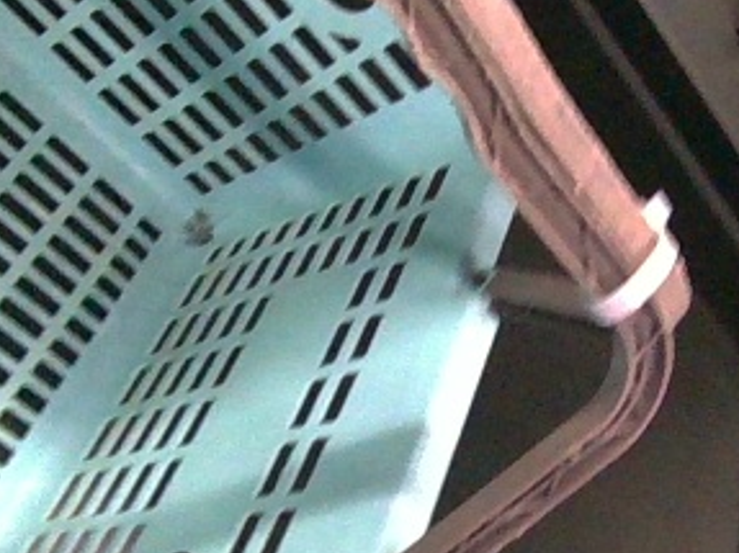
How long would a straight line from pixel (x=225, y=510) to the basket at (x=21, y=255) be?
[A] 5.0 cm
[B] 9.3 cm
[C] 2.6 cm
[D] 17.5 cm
[D] 17.5 cm
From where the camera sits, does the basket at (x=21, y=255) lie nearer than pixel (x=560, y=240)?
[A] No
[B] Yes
[A] No
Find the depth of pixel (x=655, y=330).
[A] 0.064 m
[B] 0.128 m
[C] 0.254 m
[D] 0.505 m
[C] 0.254 m
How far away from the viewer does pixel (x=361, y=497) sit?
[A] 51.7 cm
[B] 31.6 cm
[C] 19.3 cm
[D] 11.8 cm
[B] 31.6 cm
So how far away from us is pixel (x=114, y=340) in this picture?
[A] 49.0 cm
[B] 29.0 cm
[A] 49.0 cm
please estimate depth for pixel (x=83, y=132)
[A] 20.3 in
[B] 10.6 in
[A] 20.3 in
